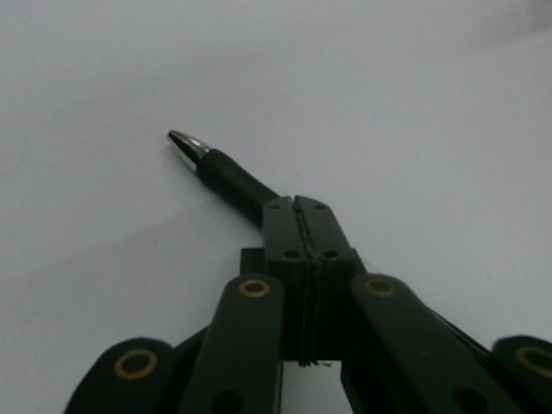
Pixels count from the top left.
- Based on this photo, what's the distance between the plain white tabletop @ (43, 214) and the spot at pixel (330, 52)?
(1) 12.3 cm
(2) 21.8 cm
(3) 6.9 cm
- 1
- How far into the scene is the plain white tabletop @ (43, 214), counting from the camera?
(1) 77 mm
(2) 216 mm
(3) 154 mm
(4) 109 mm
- 4
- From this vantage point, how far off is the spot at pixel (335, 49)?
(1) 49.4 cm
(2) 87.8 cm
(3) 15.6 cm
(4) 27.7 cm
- 3
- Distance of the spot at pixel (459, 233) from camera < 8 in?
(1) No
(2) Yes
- 2
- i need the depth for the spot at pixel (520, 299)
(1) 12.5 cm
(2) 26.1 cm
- 1
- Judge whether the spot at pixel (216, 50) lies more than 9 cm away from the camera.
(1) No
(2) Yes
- 2
